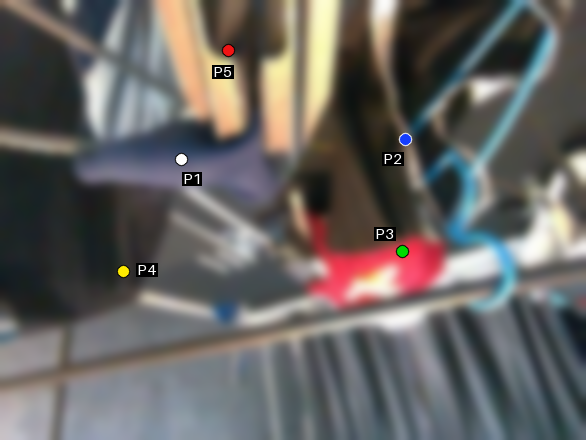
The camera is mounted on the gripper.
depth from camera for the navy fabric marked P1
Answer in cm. 8.8
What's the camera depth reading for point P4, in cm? 55.5
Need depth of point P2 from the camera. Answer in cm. 31.5
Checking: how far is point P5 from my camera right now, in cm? 6.6
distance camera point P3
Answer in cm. 144.6
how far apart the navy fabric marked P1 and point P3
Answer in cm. 144.3
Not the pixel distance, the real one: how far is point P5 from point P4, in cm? 55.4
